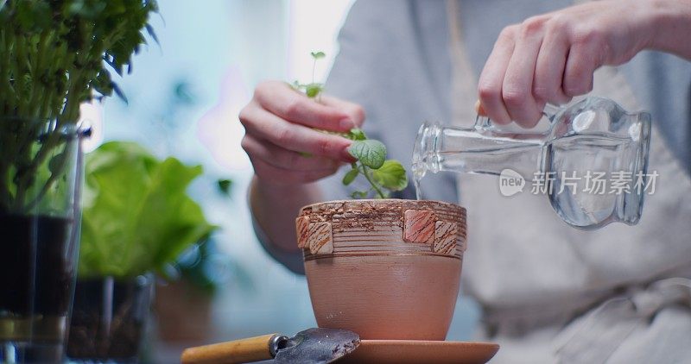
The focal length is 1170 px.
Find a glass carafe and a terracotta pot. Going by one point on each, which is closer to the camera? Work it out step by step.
Glass carafe: pixel (554, 160), depth ≈ 93.9 cm
Terracotta pot: pixel (383, 265), depth ≈ 84.8 cm
Depths: 84.8 < 93.9
Closer to the camera: terracotta pot
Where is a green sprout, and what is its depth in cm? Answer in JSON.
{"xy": [363, 152], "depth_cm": 87.8}
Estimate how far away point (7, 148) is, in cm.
87.8
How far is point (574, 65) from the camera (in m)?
0.923
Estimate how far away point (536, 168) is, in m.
0.955
